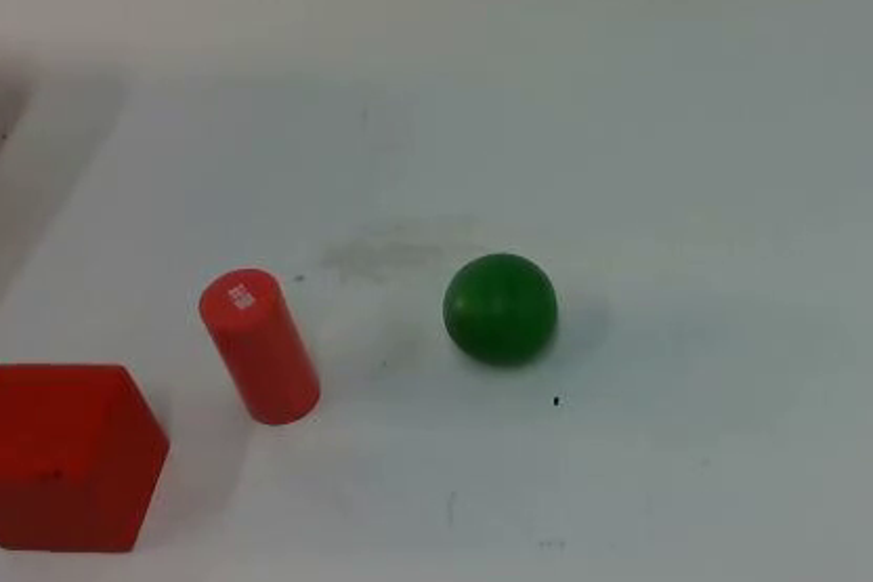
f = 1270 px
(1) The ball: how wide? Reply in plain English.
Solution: Approximately 4.3 cm.
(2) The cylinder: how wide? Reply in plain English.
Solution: Approximately 2.8 cm.
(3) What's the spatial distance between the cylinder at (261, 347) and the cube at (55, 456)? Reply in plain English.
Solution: Looks like 7.6 cm.
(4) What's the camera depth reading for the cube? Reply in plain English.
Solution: Maybe 42.8 cm.
